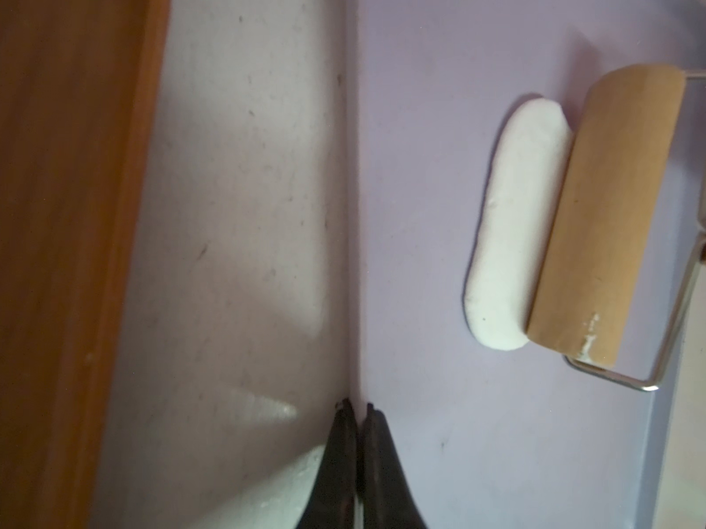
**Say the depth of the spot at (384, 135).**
Somewhere near 8.9 centimeters.

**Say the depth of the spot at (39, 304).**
Somewhere near 5.9 centimeters.

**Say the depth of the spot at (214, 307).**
Somewhere near 7.7 centimeters.

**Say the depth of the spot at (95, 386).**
Somewhere near 6.5 centimeters.

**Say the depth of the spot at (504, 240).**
Somewhere near 11.7 centimeters.

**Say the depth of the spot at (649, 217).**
Somewhere near 11.8 centimeters.

